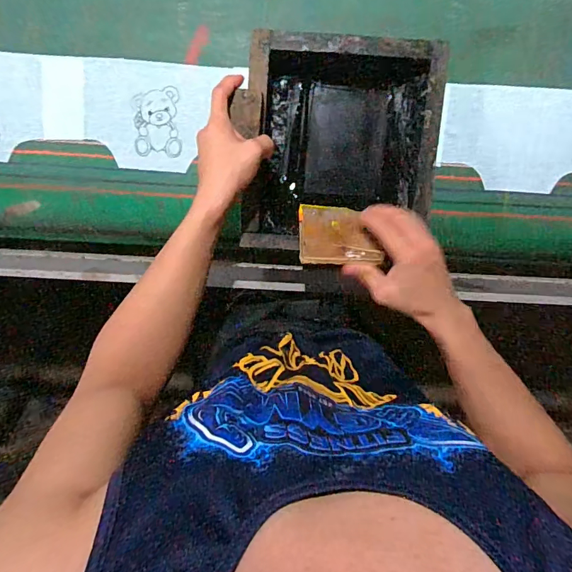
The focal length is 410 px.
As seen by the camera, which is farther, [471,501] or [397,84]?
[397,84]

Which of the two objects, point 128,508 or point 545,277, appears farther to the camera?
point 545,277

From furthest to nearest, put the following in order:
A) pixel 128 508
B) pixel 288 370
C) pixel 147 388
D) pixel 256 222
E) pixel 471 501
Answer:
pixel 256 222
pixel 288 370
pixel 147 388
pixel 471 501
pixel 128 508

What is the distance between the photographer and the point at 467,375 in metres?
0.45

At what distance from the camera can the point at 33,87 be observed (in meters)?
0.55

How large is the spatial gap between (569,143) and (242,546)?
0.63 meters

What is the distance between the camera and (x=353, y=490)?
279mm

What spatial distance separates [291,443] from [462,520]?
12.5cm

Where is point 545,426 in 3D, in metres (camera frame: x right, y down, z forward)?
(0.263, 0.143, 0.420)

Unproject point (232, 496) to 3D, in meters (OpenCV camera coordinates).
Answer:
(-0.033, 0.130, 0.256)

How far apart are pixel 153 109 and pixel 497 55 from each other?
48.0 centimetres

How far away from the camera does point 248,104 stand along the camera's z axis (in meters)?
0.49

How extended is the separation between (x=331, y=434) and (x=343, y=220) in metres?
0.28

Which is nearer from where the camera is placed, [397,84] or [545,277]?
[397,84]

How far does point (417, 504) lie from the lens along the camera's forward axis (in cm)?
26.5

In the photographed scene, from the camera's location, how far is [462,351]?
45.0 centimetres

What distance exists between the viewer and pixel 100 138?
555 mm

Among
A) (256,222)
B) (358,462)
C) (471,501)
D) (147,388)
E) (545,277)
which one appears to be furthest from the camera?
(545,277)

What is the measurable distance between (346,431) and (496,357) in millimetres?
212

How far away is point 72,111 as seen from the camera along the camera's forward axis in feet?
1.81

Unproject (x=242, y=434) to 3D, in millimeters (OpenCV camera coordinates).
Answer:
(-33, 113, 313)

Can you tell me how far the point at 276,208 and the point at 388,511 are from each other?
0.39 metres

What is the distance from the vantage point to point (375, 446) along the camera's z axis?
328mm
